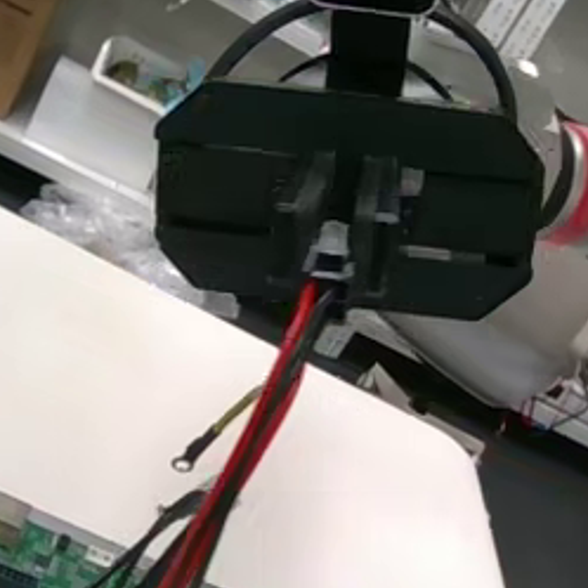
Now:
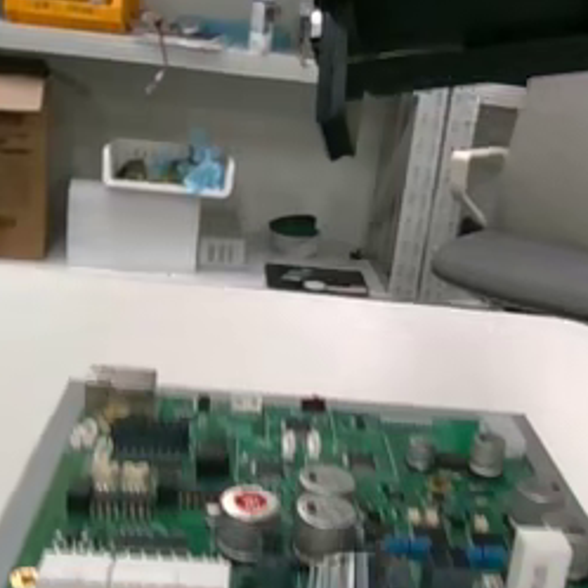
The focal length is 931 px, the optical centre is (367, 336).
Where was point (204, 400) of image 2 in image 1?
[64, 538]
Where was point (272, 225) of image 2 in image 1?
hidden
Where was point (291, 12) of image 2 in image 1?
out of view
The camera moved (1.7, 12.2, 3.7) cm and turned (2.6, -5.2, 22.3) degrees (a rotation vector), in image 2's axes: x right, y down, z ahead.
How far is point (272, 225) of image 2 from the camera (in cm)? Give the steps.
Same point in image 1: hidden, so can't triangulate
Depth by eye: about 293.6 cm
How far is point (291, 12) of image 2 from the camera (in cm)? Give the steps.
Same point in image 1: out of view, so can't triangulate
Depth by eye: about 291.0 cm
